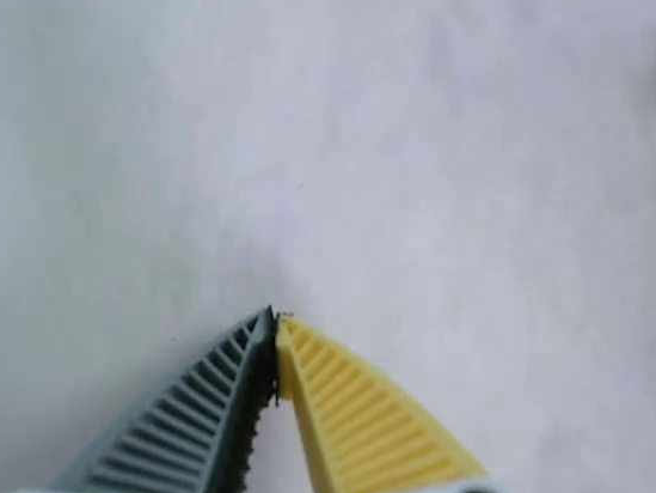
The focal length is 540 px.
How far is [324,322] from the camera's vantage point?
0.141 meters

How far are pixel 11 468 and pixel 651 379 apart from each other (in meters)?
0.166

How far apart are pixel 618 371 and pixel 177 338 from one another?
4.39 inches

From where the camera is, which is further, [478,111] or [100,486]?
[478,111]

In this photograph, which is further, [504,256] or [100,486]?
[504,256]

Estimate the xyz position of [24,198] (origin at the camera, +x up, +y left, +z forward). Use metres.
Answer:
(0.014, 0.087, 0.154)

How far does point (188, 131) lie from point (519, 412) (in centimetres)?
11.5

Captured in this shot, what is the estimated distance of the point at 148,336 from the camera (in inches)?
5.72

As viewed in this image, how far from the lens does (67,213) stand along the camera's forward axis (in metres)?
0.152

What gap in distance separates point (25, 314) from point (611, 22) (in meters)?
0.178

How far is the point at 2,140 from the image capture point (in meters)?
0.157

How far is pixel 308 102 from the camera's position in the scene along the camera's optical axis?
15.0cm

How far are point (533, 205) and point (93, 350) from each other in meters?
0.123

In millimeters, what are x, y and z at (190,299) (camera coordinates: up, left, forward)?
(-14, 37, 146)

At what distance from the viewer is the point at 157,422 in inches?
3.51

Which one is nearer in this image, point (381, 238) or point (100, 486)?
point (100, 486)

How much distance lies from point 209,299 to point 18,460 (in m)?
0.067

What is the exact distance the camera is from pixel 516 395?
0.134 m

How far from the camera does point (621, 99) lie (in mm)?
143

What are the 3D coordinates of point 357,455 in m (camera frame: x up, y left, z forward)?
(-0.033, -0.005, 0.086)

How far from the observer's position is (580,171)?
14.1cm
